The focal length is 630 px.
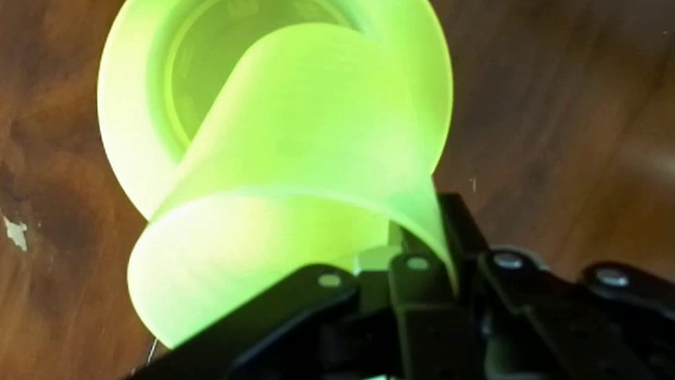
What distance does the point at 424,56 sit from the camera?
8.84 inches

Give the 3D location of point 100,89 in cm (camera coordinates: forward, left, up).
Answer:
(20.1, 7.7, 3.3)

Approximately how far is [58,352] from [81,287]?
0.032 metres

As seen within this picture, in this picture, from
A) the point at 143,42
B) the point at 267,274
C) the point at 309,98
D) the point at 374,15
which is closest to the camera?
the point at 309,98

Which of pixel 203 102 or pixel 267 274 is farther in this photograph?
pixel 203 102

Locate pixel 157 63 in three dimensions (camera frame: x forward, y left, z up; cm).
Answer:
(21.4, 6.3, 4.4)

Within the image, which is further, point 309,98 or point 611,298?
point 309,98

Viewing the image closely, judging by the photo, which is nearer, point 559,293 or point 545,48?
point 559,293

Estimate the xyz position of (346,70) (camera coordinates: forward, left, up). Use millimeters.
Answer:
(178, -3, 34)

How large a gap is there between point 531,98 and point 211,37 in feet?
0.479

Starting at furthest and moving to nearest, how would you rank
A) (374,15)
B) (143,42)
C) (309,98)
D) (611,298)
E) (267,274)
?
(374,15) → (143,42) → (267,274) → (309,98) → (611,298)

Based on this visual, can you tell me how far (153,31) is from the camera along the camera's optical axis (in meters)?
0.207

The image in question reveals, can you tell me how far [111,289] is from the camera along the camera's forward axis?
0.883 ft

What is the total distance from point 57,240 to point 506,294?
0.202 metres

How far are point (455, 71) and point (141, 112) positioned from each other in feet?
0.444

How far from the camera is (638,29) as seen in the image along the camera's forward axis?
288 millimetres

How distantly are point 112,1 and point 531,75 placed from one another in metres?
0.180

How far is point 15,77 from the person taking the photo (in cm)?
23.4

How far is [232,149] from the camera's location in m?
0.144

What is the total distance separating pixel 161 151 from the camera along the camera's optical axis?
0.222 meters

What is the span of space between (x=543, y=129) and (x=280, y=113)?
17.6 cm

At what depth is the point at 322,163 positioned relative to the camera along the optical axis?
5.38 inches

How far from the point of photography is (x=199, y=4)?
0.219 m
